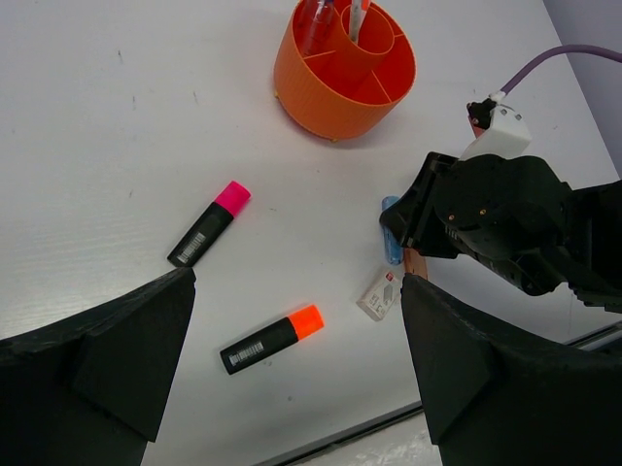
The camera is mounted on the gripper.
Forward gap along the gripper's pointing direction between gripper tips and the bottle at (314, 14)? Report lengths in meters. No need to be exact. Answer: 0.35 m
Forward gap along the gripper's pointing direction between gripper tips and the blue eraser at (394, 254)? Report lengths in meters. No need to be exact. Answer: 0.19 m
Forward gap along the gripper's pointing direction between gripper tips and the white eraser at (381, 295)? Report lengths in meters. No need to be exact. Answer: 0.13 m
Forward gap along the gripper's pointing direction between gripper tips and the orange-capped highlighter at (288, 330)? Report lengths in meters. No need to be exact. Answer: 0.08 m
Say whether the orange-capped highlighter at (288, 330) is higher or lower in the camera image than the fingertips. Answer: lower
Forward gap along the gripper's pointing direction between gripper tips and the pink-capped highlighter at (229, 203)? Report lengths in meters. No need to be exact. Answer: 0.19 m
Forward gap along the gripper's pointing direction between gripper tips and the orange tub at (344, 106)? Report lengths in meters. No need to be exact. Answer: 0.27 m
